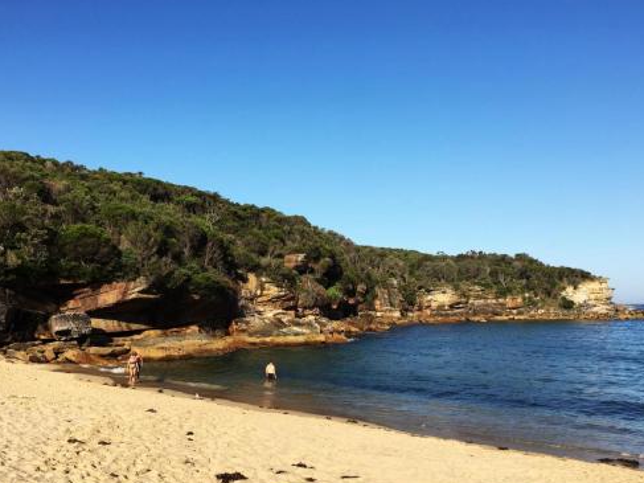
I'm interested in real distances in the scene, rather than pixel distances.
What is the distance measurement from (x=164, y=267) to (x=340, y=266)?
3860cm

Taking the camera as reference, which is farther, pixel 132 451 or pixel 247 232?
pixel 247 232

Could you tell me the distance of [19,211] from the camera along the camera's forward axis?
123 ft

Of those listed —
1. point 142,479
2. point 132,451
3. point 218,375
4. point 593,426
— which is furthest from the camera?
point 218,375

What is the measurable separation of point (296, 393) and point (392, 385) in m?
6.61

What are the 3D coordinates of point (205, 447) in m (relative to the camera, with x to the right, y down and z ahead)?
(-3.00, 5.32, 13.48)

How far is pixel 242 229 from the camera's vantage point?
245ft

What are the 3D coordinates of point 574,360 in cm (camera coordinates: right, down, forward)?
(2154, 1019, 4569)

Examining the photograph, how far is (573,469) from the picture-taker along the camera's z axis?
14.9 metres

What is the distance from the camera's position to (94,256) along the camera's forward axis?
40.2 meters

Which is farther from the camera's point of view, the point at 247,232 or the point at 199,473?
the point at 247,232

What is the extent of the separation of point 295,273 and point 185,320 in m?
22.1

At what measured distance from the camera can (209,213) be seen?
247ft

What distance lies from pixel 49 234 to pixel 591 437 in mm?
36630

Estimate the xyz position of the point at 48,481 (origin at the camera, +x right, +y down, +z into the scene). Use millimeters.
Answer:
(-4825, 4220, 9126)

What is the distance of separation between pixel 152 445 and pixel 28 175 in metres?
43.9

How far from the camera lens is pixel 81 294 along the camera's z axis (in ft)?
128

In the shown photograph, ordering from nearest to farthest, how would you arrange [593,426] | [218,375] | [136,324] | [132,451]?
[132,451] → [593,426] → [218,375] → [136,324]

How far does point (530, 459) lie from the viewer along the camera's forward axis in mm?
15927

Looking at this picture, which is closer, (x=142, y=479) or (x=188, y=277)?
(x=142, y=479)

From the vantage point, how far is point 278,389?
28615 mm

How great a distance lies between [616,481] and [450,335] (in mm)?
60268

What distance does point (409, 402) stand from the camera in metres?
26.5
